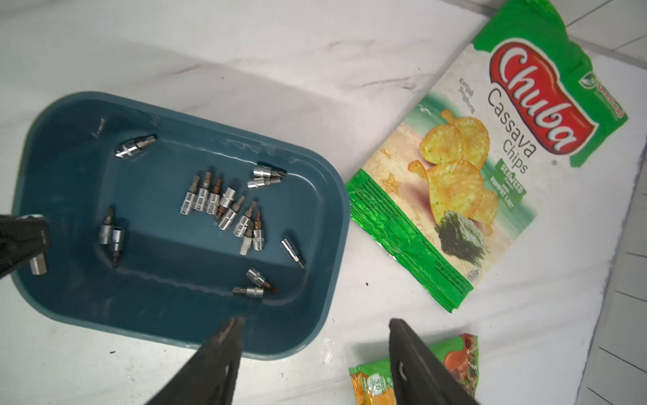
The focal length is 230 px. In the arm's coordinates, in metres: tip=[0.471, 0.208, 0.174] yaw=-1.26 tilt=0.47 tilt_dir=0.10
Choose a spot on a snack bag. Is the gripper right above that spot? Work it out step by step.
Snack bag: pixel (517, 113)
Spot straight below the gripper: (303, 251)
Error right in the image ≈ 0.231 m
Error up in the image ≈ 0.142 m
Image right, in the arm's axes = (cos(yaw), sin(yaw)) = (cos(-1.26), sin(-1.26)) = (0.306, -0.952)
Image up, in the arm's axes = (-sin(yaw), cos(yaw)) = (0.952, 0.306)
Move = error right * image right + error up * image up = 0.231 * (0.306, -0.952) + 0.142 * (0.952, 0.306) = (0.206, -0.176) m
New position = tip + move = (0.471, 0.208) + (0.206, -0.176) = (0.677, 0.032) m
Distance to move = sqrt(0.206^2 + (-0.176)^2) = 0.271 m
Lined up (within 0.02 m)? 0.271 >= 0.02, so no
